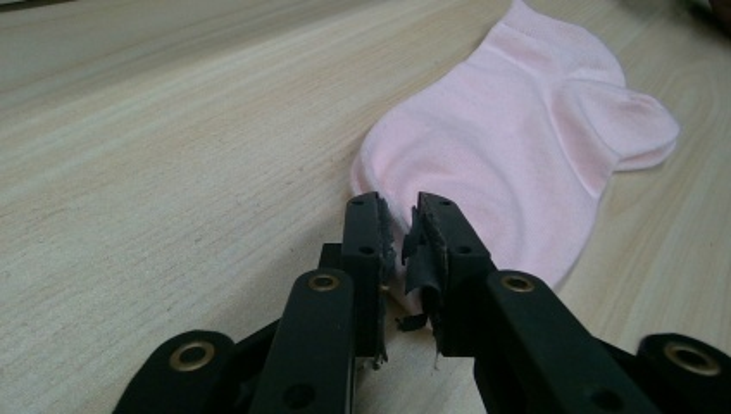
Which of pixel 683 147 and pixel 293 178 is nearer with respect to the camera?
pixel 293 178

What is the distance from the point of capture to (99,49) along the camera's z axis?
125 mm

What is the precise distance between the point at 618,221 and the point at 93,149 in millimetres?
186

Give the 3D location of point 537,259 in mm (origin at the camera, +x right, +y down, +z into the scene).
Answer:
(49, 15, 105)

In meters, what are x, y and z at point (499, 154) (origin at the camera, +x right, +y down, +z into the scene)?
(0.046, -0.018, 0.127)

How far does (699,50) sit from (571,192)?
24.5 cm

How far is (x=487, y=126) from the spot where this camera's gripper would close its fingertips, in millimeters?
55

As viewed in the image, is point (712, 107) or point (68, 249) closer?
point (68, 249)

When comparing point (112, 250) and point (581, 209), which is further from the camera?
point (581, 209)

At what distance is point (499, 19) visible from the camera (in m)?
0.206

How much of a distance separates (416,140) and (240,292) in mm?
65

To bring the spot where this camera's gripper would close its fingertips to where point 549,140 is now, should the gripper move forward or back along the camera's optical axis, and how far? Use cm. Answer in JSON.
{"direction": "forward", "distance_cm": 2.8}

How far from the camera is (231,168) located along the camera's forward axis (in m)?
0.115

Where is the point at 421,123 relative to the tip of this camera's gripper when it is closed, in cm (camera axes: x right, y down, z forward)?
(0.8, -3.3, 0.6)

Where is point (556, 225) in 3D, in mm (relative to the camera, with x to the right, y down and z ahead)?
(59, 6, 114)

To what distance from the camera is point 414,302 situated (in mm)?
81

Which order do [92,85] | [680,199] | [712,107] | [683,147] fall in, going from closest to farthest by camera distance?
[92,85] < [680,199] < [683,147] < [712,107]

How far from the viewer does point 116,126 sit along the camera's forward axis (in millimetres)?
112

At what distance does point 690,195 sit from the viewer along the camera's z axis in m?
0.171

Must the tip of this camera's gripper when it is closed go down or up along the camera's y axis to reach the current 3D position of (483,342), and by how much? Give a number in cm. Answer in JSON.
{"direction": "down", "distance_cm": 1.8}

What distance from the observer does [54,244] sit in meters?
0.091

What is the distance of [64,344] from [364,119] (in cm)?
10.9

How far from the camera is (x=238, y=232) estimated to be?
10.5cm

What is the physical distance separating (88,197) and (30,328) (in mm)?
34

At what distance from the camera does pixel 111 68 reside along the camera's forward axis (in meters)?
0.122

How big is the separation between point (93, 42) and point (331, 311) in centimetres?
13.1

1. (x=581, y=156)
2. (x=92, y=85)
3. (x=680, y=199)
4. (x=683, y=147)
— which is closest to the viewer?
(x=92, y=85)
